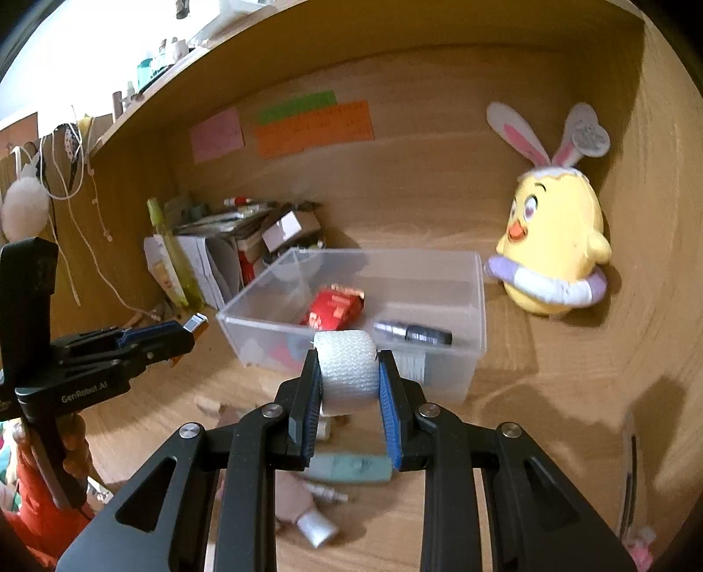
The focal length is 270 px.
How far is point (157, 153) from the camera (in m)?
0.444
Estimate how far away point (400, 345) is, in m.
0.194
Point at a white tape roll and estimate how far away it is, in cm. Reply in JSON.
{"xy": [346, 367], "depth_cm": 11.1}
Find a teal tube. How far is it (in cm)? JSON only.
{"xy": [352, 469], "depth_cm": 17.1}
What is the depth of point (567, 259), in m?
0.205
